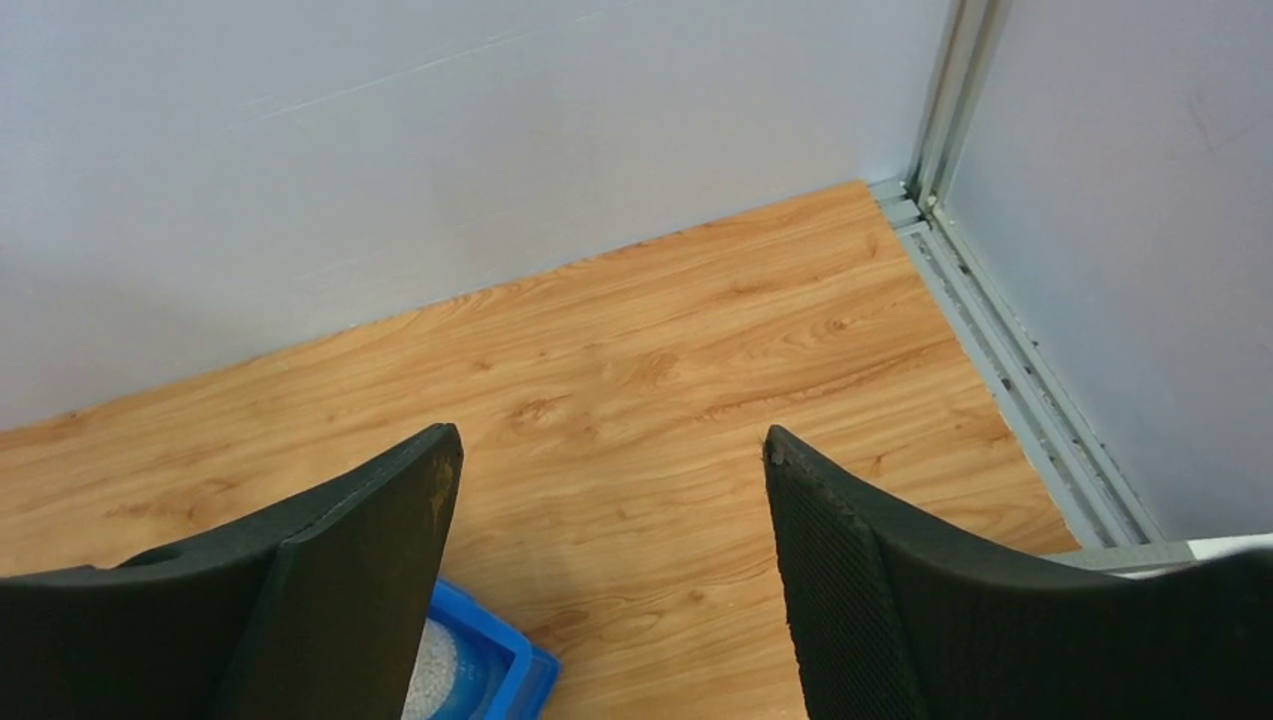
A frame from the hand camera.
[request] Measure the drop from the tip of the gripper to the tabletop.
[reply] The tips are 35.2 centimetres up.
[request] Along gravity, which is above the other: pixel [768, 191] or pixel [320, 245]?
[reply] Pixel [320, 245] is higher.
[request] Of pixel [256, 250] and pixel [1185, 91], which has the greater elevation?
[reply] It's pixel [1185, 91].
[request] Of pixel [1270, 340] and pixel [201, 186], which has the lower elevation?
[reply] Pixel [1270, 340] is lower.
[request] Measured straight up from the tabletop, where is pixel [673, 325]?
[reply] Its height is 0.0 centimetres.
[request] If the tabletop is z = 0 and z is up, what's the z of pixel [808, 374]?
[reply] It's 0.0 centimetres up.
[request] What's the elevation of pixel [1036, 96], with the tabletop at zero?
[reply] It's 13.2 centimetres up.
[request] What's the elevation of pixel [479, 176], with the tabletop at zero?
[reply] Its height is 13.1 centimetres.
